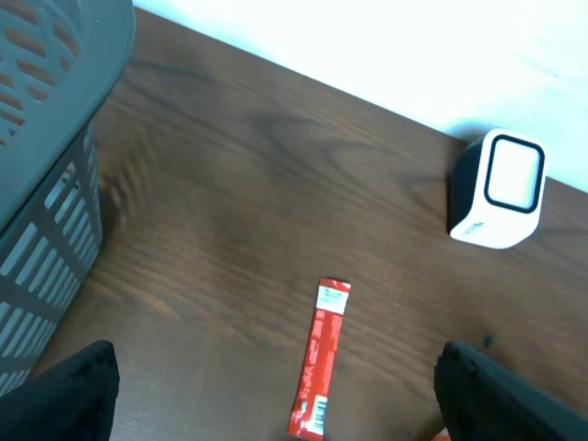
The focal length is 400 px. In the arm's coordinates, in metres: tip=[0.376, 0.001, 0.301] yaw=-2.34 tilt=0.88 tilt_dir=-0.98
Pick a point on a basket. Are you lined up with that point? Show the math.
Basket: pixel (1, 67)
Going straight down, the gripper lands at: (191, 381)
Gap right in the picture ≈ -0.145 m
Gap up in the picture ≈ 0.177 m
Picture right, in the arm's axes = (cos(yaw), sin(yaw)) = (cos(-2.34), sin(-2.34)) = (-0.696, -0.718)
Picture up, in the arm's axes = (-sin(yaw), cos(yaw)) = (0.718, -0.696)
Move = gap right × picture right + gap up × picture up = -0.145 × (-0.696, -0.718) + 0.177 × (0.718, -0.696) = (0.228, -0.019) m
Goal = tip + move = (0.376, 0.001) + (0.228, -0.019) = (0.604, -0.018) m
Distance to move = √(0.228² + (-0.019)²) = 0.229 m
Lined up (within 0.02 m)? 0.229 ≥ 0.02, so no
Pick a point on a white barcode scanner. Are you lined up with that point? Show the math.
White barcode scanner: pixel (497, 177)
Going straight down, the gripper lands at: (191, 381)
Gap right in the picture ≈ 0.320 m
Gap up in the picture ≈ 0.219 m
Picture right, in the arm's axes = (cos(yaw), sin(yaw)) = (cos(-2.34), sin(-2.34)) = (-0.696, -0.718)
Picture up, in the arm's axes = (-sin(yaw), cos(yaw)) = (0.718, -0.696)
Move = gap right × picture right + gap up × picture up = 0.320 × (-0.696, -0.718) + 0.219 × (0.718, -0.696) = (-0.065, -0.382) m
Goal = tip + move = (0.376, 0.001) + (-0.065, -0.382) = (0.311, -0.381) m
Distance to move = √((-0.065)² + (-0.382)²) = 0.387 m
Lined up (within 0.02 m)? 0.387 ≥ 0.02, so no
